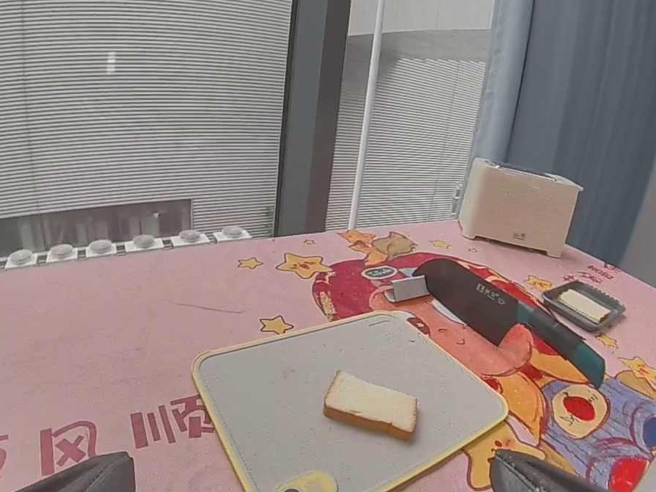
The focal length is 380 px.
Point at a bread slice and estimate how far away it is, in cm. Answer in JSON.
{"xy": [354, 402], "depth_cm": 31.2}
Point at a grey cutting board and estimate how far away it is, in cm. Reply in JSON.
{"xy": [262, 390], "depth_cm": 33.1}
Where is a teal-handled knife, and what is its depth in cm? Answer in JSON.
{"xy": [492, 311], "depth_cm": 43.1}
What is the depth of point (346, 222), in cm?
113.9
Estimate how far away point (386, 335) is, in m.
0.426
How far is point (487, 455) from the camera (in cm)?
28.4
